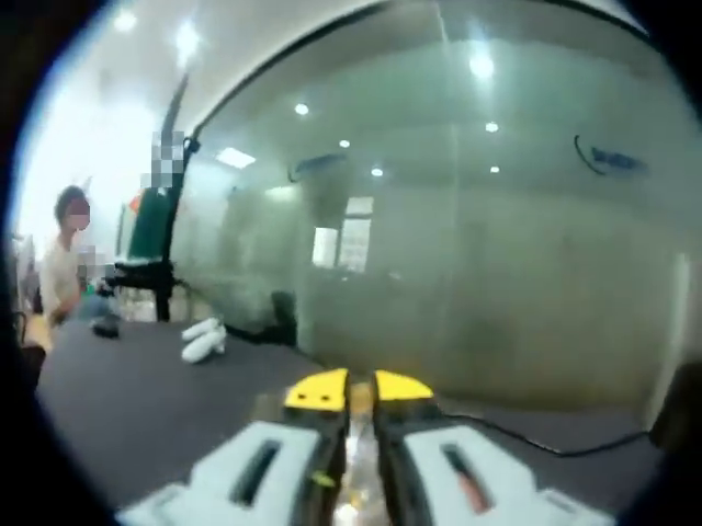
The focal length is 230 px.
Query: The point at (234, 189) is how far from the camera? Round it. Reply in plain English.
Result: Looks like 0.98 m.
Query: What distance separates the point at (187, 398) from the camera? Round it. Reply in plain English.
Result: Estimated at 0.25 m.
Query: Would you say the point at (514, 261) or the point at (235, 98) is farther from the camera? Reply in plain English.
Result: That would be the point at (235, 98).
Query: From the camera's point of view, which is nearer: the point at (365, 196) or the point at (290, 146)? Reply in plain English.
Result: It looks like the point at (365, 196) is nearer.
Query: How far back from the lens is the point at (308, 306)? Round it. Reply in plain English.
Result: 0.65 m, roughly.
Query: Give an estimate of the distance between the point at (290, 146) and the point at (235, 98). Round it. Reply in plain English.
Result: Somewhere around 1.35 m.
